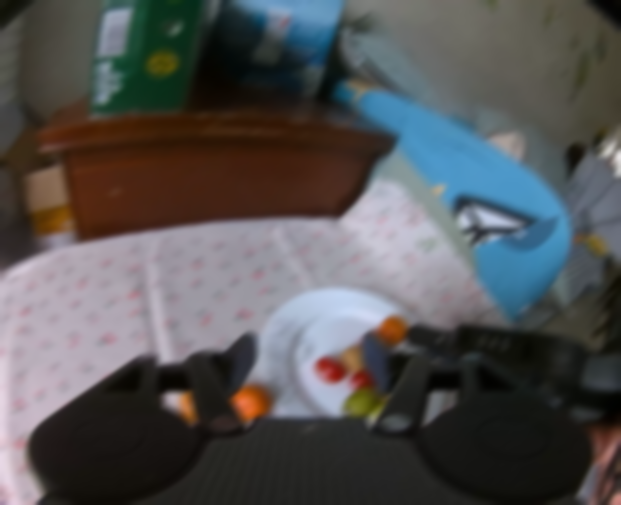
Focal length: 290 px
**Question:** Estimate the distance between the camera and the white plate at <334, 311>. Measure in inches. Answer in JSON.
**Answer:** {"result_in": 13.4}

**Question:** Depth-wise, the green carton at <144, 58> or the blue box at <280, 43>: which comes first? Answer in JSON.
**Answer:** {"result": "green carton"}

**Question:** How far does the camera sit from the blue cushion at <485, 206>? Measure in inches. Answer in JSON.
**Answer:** {"result_in": 11.8}

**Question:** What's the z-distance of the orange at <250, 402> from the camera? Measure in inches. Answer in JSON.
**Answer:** {"result_in": 8.6}

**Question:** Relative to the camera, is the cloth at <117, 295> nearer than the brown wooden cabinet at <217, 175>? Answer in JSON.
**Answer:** {"result": true}

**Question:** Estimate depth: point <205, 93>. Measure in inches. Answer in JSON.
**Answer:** {"result_in": 14.1}

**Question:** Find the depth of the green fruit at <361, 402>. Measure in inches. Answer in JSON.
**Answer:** {"result_in": 9.4}

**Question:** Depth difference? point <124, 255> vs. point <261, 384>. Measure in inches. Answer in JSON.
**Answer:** {"result_in": 2.3}

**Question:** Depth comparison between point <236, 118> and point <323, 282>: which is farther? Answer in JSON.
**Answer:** {"result": "point <323, 282>"}

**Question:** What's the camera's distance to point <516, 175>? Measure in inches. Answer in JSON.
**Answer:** {"result_in": 10.3}

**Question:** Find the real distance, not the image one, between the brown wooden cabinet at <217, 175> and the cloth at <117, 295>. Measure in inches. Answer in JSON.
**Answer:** {"result_in": 7.8}

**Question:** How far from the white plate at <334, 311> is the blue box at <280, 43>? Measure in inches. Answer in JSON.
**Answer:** {"result_in": 19.3}

